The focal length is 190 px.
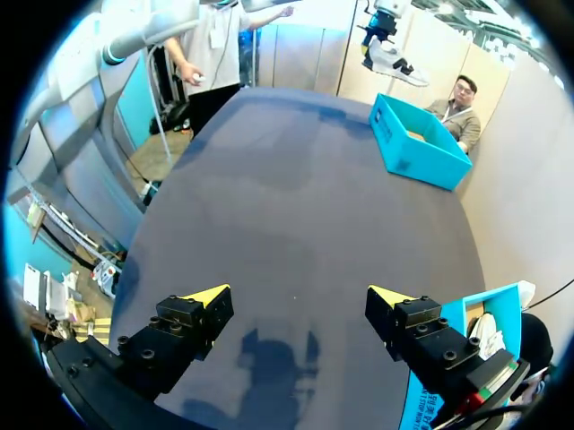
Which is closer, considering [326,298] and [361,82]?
[326,298]

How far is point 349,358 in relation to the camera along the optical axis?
0.257 meters

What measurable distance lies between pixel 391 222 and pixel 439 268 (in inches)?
7.03

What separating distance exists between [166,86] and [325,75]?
211.2cm

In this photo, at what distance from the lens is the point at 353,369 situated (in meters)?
0.245

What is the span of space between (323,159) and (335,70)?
5.696 feet

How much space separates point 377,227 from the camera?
1.337ft

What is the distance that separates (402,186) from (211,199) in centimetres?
52.1

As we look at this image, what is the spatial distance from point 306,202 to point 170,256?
1.060 feet

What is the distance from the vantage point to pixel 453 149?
500mm

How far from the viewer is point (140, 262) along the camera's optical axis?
11.79 inches

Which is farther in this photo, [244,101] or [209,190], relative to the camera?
[244,101]

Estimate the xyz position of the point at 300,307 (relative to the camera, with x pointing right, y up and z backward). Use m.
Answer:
(0.001, -0.152, -0.304)

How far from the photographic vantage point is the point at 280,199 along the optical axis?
424mm

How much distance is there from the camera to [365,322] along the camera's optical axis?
295 millimetres

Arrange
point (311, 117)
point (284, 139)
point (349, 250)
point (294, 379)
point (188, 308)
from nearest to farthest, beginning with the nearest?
point (188, 308), point (294, 379), point (349, 250), point (284, 139), point (311, 117)

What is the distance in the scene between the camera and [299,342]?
0.885ft

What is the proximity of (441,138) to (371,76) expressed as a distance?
1600mm

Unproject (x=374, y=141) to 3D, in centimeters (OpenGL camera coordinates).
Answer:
(27.3, 28.6, -60.9)

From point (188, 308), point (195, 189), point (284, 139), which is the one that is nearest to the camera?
point (188, 308)

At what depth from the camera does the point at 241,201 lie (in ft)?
1.350

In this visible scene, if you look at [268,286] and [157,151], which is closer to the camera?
[268,286]

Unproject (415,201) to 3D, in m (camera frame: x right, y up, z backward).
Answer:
(0.336, 0.056, -0.471)
